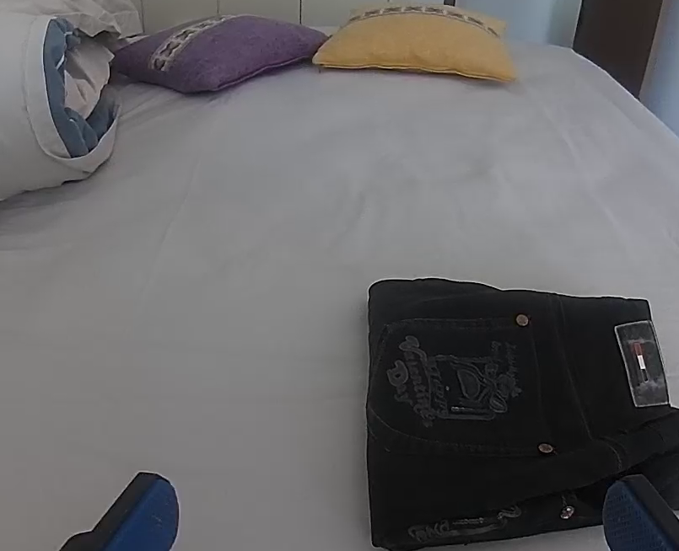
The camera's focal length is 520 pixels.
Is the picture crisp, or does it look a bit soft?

It looks a bit soft, with fine details smeared.

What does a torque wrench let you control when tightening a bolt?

How much turning force is applied

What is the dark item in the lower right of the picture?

It looks like a folded pair of black jeans.

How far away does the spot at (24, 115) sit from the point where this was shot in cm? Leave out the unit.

53.3

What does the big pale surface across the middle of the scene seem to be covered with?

It seems to be covered with a light fabric sheet.

